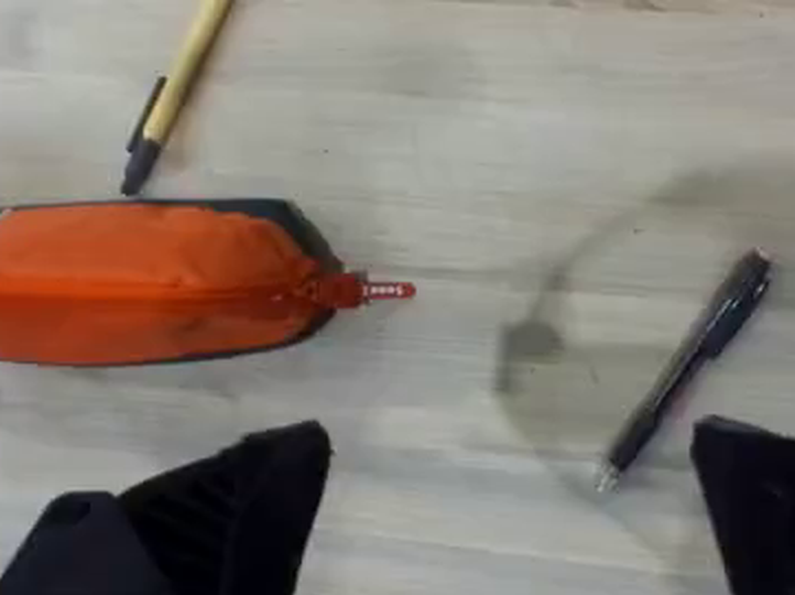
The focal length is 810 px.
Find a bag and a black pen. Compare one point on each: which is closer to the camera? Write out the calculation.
Bag: pixel (100, 283), depth: about 36.1 cm
Black pen: pixel (685, 364), depth: about 40.5 cm
Depths: 36.1 < 40.5
Closer: bag
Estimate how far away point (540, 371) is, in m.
0.421
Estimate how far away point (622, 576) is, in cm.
43.4
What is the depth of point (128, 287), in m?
0.359
